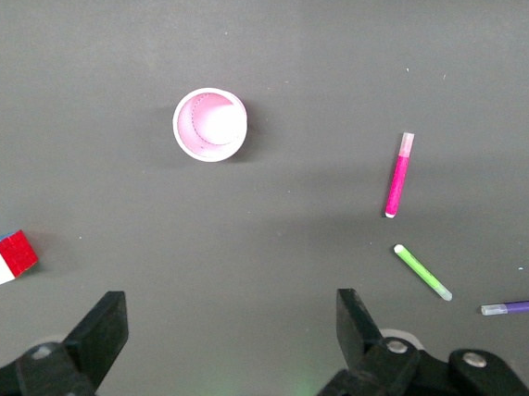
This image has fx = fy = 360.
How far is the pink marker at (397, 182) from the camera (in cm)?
55.3
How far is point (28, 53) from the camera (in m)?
0.512
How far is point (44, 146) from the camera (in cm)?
54.5
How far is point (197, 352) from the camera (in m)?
0.633
